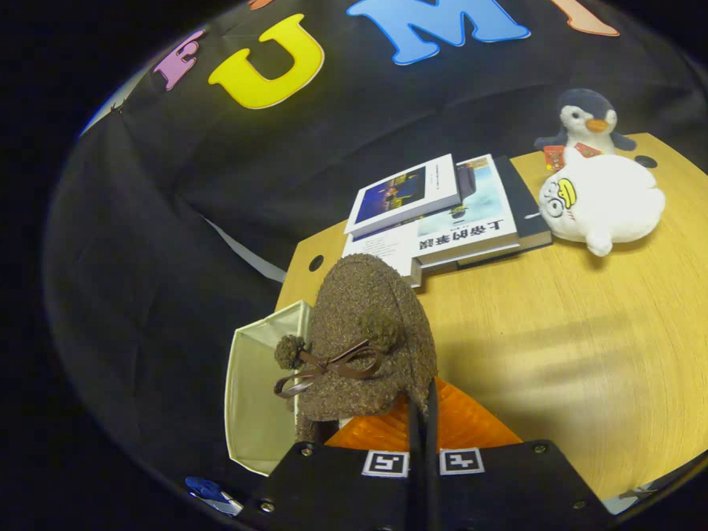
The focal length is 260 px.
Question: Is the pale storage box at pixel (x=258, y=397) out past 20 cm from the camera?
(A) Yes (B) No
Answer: A

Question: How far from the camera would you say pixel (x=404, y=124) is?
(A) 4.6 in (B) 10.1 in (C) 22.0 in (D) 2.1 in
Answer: C

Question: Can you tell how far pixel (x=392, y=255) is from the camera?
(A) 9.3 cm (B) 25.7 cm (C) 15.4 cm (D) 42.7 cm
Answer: D

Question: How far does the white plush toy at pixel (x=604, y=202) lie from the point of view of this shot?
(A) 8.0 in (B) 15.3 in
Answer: A

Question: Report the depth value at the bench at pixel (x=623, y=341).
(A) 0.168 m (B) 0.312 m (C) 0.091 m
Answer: A

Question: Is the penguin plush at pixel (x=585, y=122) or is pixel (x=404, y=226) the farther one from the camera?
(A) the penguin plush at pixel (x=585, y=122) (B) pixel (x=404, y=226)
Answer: B

